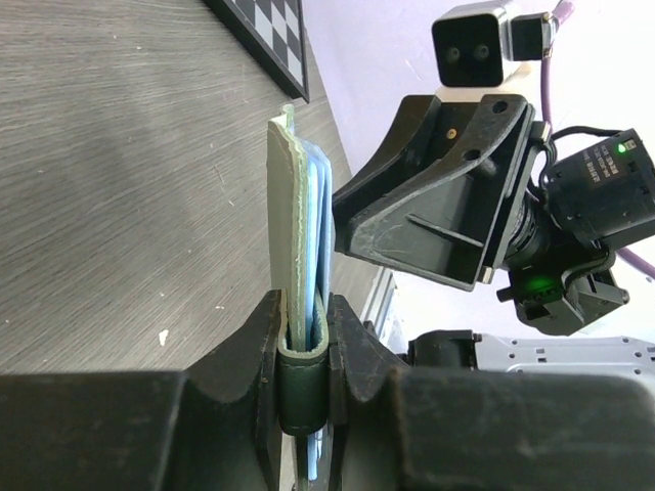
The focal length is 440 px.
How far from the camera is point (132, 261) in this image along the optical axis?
266 mm

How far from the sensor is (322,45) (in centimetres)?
69.5

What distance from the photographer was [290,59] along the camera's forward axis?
0.526 meters

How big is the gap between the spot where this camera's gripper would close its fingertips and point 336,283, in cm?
42.4

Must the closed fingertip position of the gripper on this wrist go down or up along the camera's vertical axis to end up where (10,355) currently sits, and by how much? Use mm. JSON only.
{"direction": "down", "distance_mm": 30}

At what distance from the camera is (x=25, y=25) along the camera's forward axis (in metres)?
0.228

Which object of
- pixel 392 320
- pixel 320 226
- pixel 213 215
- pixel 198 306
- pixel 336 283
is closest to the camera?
pixel 320 226

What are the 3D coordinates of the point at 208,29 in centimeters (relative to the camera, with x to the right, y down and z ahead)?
(-11.1, -20.1, 40.4)

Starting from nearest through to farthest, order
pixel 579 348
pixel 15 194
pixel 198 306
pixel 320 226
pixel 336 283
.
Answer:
pixel 320 226
pixel 15 194
pixel 198 306
pixel 579 348
pixel 336 283

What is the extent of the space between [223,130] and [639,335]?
1.291 ft

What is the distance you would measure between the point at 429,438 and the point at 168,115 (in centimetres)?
34.0

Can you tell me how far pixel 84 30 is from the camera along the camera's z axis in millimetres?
266

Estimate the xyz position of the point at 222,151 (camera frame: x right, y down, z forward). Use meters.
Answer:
(-0.092, -0.082, 0.384)

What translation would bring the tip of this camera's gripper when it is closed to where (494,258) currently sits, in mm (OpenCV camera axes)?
(95, -12, 81)

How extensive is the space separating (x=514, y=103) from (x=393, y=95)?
20.10 inches

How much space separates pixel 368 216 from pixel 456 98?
126 millimetres

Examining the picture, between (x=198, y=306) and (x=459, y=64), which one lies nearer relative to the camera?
(x=459, y=64)

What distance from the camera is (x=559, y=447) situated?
31mm

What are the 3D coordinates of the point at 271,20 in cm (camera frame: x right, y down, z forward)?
(-6.3, -25.4, 49.6)

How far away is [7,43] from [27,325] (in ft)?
0.473

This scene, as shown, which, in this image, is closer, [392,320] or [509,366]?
[509,366]

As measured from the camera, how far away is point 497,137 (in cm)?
21.2

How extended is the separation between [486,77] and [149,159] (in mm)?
221

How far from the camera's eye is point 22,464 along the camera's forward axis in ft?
0.095

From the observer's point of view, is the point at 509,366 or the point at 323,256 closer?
the point at 323,256

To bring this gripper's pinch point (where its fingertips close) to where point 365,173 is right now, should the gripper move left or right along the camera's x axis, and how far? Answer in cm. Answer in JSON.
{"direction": "right", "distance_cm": 2.8}

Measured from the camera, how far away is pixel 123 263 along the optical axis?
0.259 metres
